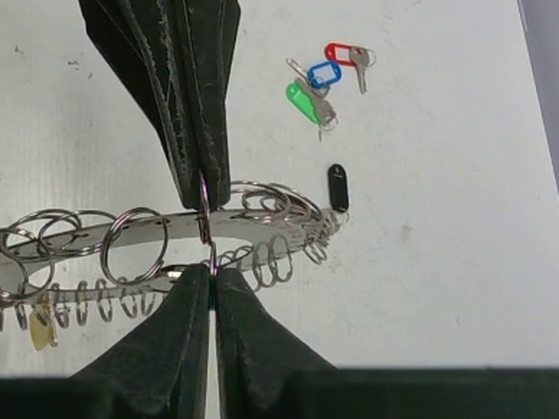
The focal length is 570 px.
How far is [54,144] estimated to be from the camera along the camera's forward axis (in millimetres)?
415

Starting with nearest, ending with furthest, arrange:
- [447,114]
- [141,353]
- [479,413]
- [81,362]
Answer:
[479,413] → [141,353] → [81,362] → [447,114]

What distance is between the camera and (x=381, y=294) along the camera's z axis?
1.779 feet

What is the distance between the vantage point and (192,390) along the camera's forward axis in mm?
88

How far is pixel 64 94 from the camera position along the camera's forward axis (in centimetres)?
43.0

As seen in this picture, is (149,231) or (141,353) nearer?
(141,353)

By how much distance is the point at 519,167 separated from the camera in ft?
2.313

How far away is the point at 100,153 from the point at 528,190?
511 millimetres

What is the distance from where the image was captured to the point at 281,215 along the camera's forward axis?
0.170 meters

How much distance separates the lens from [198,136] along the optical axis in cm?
14.2

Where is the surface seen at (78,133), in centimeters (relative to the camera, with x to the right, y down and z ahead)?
(-15.6, -5.9, 42.8)

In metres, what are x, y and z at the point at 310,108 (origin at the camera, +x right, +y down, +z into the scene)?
(0.029, -0.098, 0.557)

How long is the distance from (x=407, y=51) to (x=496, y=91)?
0.468 ft

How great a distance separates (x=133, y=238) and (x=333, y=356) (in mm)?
361

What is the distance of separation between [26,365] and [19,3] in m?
0.279

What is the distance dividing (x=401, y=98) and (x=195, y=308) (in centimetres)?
55.7

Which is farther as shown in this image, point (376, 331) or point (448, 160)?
point (448, 160)

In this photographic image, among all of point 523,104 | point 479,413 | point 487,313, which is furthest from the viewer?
point 523,104

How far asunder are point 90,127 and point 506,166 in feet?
1.601

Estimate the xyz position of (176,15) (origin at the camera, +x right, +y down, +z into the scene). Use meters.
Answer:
(-0.025, -0.046, 0.133)

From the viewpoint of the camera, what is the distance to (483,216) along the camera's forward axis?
64.6 centimetres

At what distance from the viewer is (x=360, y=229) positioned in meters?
0.550

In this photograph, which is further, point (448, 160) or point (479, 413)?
point (448, 160)
